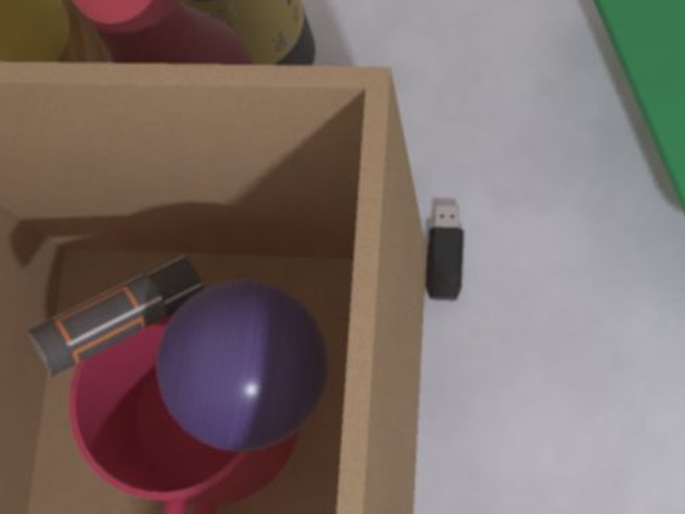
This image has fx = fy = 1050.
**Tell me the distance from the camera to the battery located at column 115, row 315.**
42.7 centimeters

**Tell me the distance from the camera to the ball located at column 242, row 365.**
37.8 centimeters

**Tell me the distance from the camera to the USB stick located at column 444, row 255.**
52.7 centimeters

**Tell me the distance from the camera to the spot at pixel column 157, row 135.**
38.2 centimeters

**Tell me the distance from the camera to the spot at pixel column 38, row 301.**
53.1 centimeters

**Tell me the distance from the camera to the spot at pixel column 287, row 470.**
51.7 centimeters

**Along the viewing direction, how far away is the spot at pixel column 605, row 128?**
54.3 centimeters

